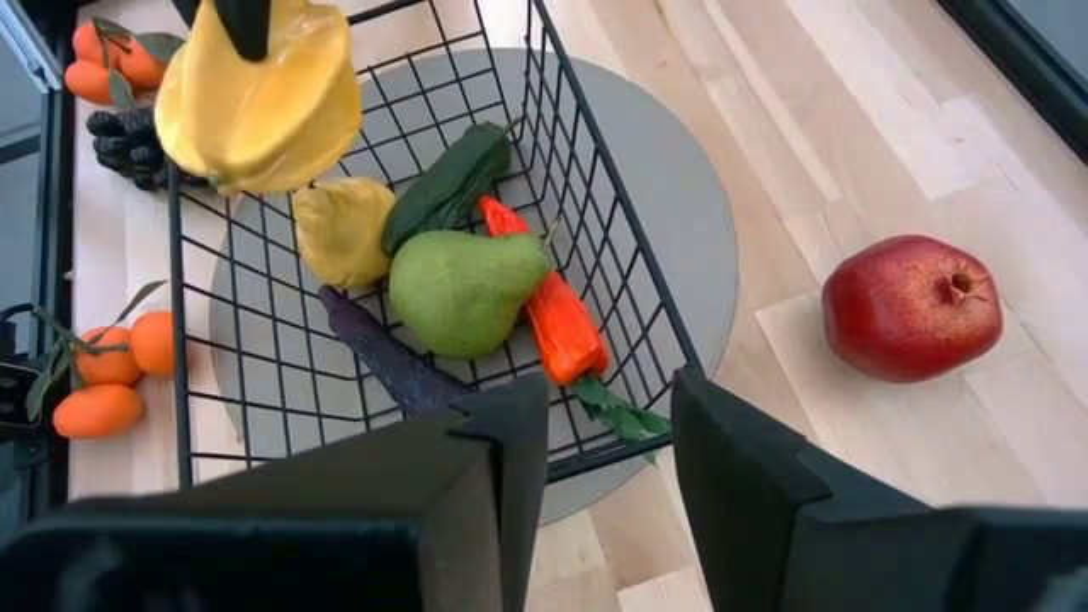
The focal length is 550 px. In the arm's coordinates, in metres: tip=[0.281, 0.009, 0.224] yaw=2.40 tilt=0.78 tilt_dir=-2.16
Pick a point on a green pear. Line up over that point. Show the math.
Green pear: pixel (463, 291)
Spot straight below the gripper: (613, 462)
Offset right in the picture: about -0.079 m
Offset up in the picture: about 0.096 m
Picture right, in the arm's axes = (cos(yaw), sin(yaw)) = (cos(2.40), sin(2.40)) = (-0.737, 0.675)
Picture up, in the arm's axes = (-sin(yaw), cos(yaw)) = (-0.675, -0.737)
Move = offset right * picture right + offset up * picture up = -0.079 * (-0.737, 0.675) + 0.096 * (-0.675, -0.737) = (-0.007, -0.124) m
Target = tip + move = (0.281, 0.009) + (-0.007, -0.124) = (0.274, -0.115) m
Length of the move = sqrt((-0.007)^2 + (-0.124)^2) = 0.124 m
Lined up to begin with (within 0.02 m)? 0.124 >= 0.02, so no
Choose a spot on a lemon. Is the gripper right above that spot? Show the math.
Lemon: pixel (345, 233)
Spot straight below the gripper: (613, 462)
Offset right in the picture: about -0.158 m
Offset up in the picture: about 0.143 m
Picture right, in the arm's axes = (cos(yaw), sin(yaw)) = (cos(2.40), sin(2.40)) = (-0.737, 0.675)
Picture up, in the arm's axes = (-sin(yaw), cos(yaw)) = (-0.675, -0.737)
Move = offset right * picture right + offset up * picture up = -0.158 * (-0.737, 0.675) + 0.143 * (-0.675, -0.737) = (0.020, -0.212) m
Target = tip + move = (0.281, 0.009) + (0.020, -0.212) = (0.301, -0.203) m
Length of the move = sqrt(0.020^2 + (-0.212)^2) = 0.213 m
Lined up (within 0.02 m)? 0.213 >= 0.02, so no
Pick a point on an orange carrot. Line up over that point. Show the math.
Orange carrot: pixel (553, 320)
Spot straight below the gripper: (613, 462)
Offset right in the picture: about -0.034 m
Offset up in the picture: about 0.090 m
Picture right, in the arm's axes = (cos(yaw), sin(yaw)) = (cos(2.40), sin(2.40)) = (-0.737, 0.675)
Picture up, in the arm's axes = (-sin(yaw), cos(yaw)) = (-0.675, -0.737)
Move = offset right * picture right + offset up * picture up = -0.034 * (-0.737, 0.675) + 0.090 * (-0.675, -0.737) = (-0.036, -0.089) m
Target = tip + move = (0.281, 0.009) + (-0.036, -0.089) = (0.245, -0.080) m
Length of the move = sqrt((-0.036)^2 + (-0.089)^2) = 0.096 m
Lined up to begin with (within 0.02 m)? 0.096 >= 0.02, so no
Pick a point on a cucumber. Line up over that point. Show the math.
Cucumber: pixel (446, 184)
Spot straight below the gripper: (613, 462)
Offset right in the picture: about -0.104 m
Offset up in the picture: about 0.188 m
Picture right, in the arm's axes = (cos(yaw), sin(yaw)) = (cos(2.40), sin(2.40)) = (-0.737, 0.675)
Picture up, in the arm's axes = (-sin(yaw), cos(yaw)) = (-0.675, -0.737)
Move = offset right * picture right + offset up * picture up = -0.104 * (-0.737, 0.675) + 0.188 * (-0.675, -0.737) = (-0.050, -0.209) m
Target = tip + move = (0.281, 0.009) + (-0.050, -0.209) = (0.231, -0.200) m
Length of the move = sqrt((-0.050)^2 + (-0.209)^2) = 0.215 m
Lined up to begin with (within 0.02 m)? 0.215 >= 0.02, so no
